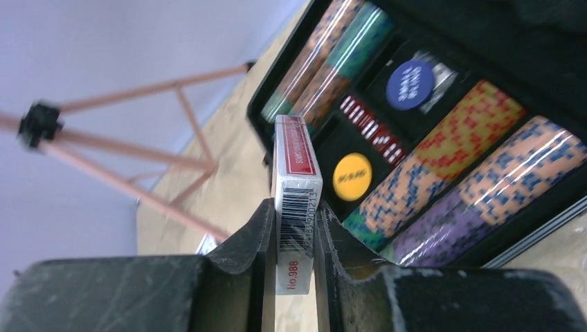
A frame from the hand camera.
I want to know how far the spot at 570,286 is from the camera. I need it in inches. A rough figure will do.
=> Approx. 8 inches
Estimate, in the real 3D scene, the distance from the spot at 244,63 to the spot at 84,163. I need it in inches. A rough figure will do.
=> Approx. 11 inches
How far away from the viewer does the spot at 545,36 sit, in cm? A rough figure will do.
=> Approx. 18 centimeters
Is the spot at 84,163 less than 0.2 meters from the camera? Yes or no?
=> No
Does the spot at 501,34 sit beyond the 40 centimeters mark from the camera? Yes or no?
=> No
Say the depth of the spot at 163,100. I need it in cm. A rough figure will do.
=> Approx. 57 centimeters
